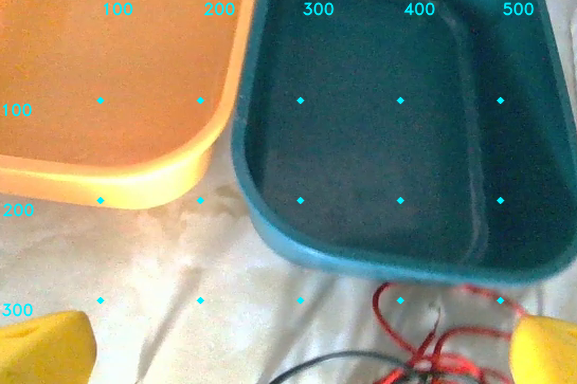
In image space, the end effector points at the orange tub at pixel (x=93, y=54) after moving up.
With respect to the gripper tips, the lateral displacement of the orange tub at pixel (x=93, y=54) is 0.124 m to the left.
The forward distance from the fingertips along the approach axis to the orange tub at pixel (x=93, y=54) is 0.185 m.
